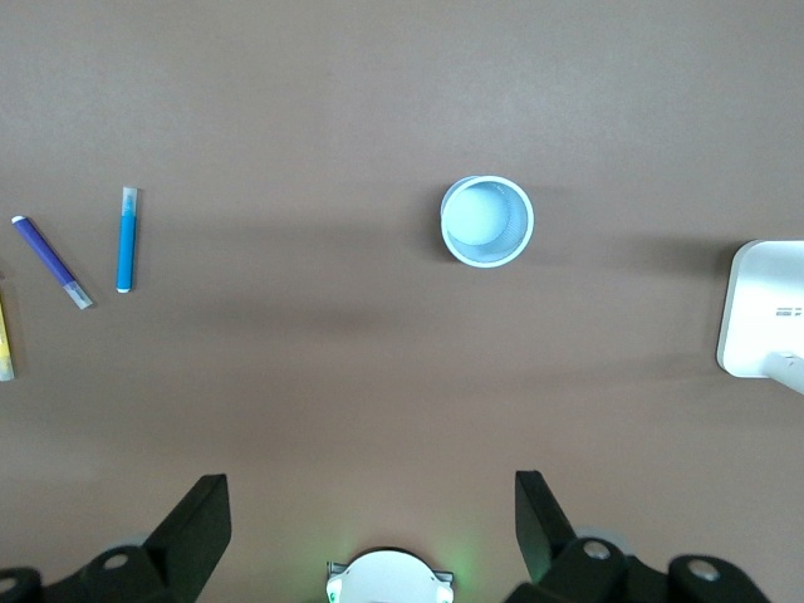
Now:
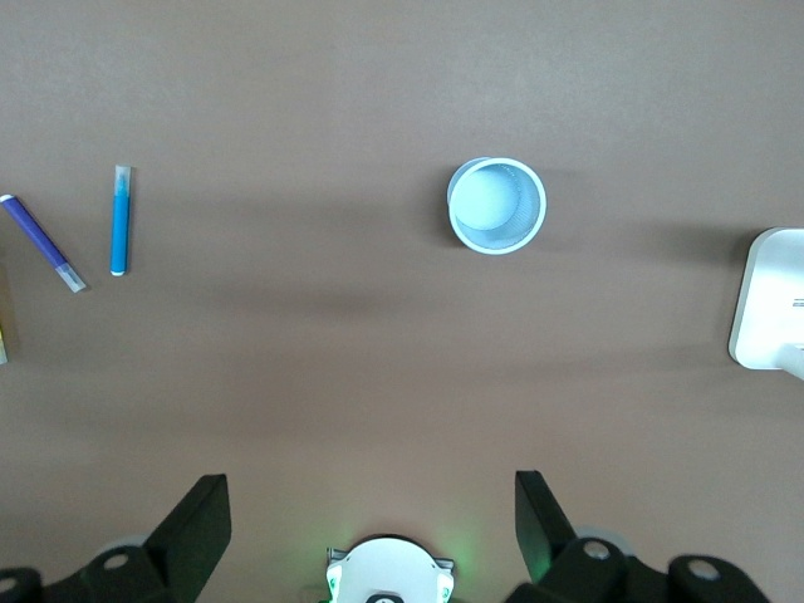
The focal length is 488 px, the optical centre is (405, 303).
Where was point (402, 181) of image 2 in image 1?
[397, 199]
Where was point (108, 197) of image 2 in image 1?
[116, 217]
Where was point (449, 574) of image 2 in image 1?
[448, 587]
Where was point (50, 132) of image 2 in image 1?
[62, 156]
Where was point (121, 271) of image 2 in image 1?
[126, 289]
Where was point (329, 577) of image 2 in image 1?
[329, 591]
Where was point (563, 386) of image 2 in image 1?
[557, 396]
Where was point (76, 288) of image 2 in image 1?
[82, 305]
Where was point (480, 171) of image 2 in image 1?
[471, 188]
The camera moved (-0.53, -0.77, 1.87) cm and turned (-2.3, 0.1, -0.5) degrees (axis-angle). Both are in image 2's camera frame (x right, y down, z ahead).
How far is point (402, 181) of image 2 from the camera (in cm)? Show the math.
In image 1: (397, 199)
Lens distortion: small
With the camera's turn undone = (397, 199) rotated by (2.3, -0.1, 0.5) degrees = (397, 178)
Shift in x = 397 - 402 = -5 px, too small to triangulate
Depth: about 54.1 cm
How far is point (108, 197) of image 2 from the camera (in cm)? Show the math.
In image 1: (116, 217)
Lens distortion: small
With the camera's turn undone = (116, 217) rotated by (2.3, -0.1, 0.5) degrees = (113, 194)
Shift in x = 113 - 108 = 5 px, too small to triangulate
Depth: about 56.4 cm
